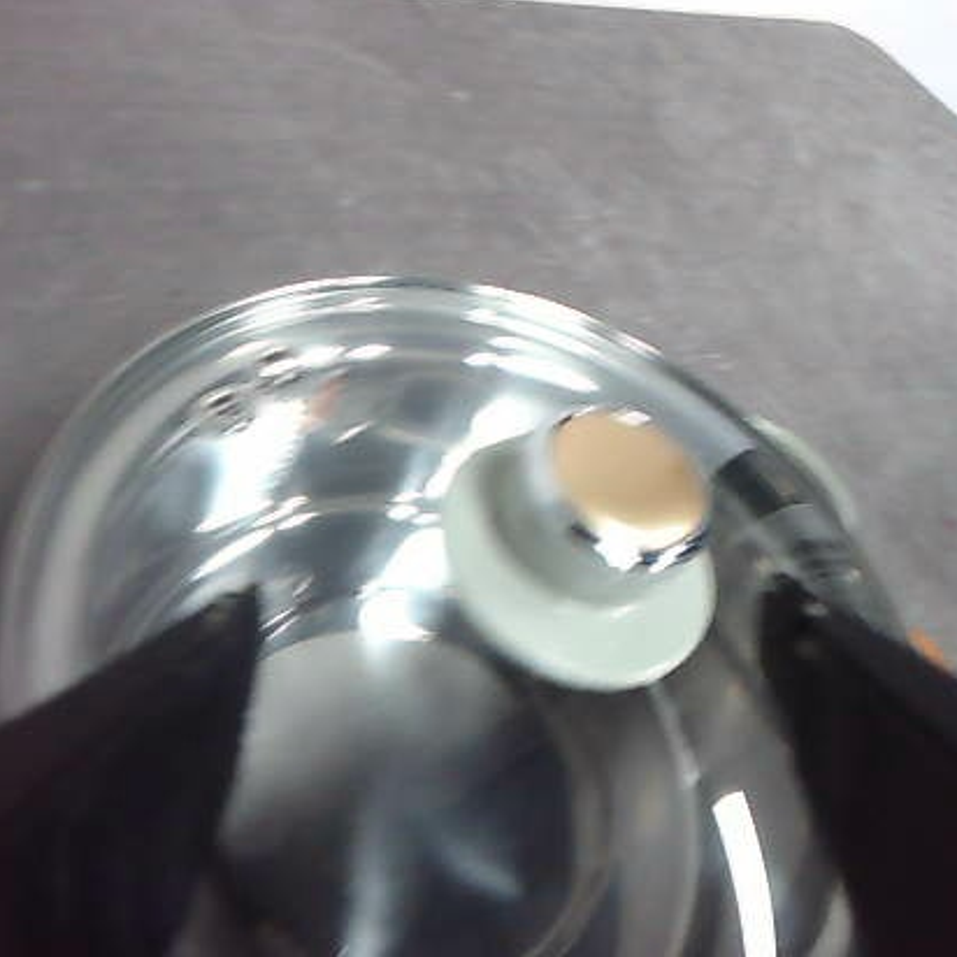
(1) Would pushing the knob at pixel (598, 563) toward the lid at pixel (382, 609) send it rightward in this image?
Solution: no
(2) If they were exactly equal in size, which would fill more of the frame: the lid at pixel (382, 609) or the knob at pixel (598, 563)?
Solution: the knob
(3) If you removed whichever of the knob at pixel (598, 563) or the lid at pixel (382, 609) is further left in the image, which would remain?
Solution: the knob
